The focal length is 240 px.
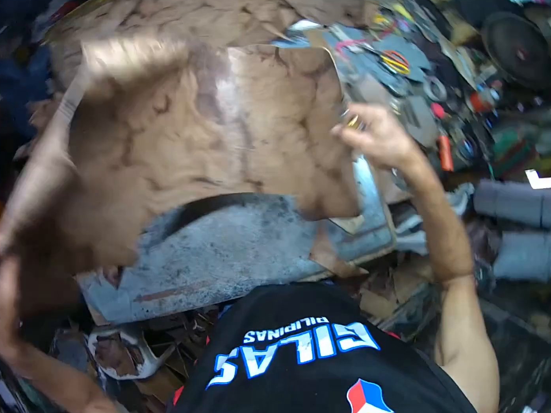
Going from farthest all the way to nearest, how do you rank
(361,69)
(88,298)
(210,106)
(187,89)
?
(361,69)
(88,298)
(210,106)
(187,89)

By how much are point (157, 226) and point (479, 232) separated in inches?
74.08

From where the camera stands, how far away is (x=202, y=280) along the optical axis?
1.724ft

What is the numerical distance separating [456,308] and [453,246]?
0.307 feet

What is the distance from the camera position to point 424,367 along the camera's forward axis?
0.584ft

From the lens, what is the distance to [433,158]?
2.094 ft

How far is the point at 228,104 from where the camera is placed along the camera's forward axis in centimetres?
41.0

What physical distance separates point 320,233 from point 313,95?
317 mm

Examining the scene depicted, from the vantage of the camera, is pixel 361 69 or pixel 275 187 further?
pixel 361 69

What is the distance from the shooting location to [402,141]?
0.862 feet

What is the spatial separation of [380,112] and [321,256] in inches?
13.95

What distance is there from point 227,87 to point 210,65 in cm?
5.4

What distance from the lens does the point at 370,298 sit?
56.94 inches

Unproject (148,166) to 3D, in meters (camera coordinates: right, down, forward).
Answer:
(-0.208, -0.067, 0.356)

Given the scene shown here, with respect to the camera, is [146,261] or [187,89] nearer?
[187,89]

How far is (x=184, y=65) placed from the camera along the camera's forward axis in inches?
12.80

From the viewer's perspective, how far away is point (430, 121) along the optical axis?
1.892 feet

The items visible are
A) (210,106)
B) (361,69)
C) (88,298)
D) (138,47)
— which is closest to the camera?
(138,47)

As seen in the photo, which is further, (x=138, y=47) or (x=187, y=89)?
(x=187, y=89)

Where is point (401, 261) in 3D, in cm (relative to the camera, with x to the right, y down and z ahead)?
(89.5, 37.7, 151.4)

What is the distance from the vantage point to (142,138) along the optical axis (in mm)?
323

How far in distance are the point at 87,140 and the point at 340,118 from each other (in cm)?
32.3

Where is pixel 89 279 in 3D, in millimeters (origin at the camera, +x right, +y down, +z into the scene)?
(-502, 198, 491)
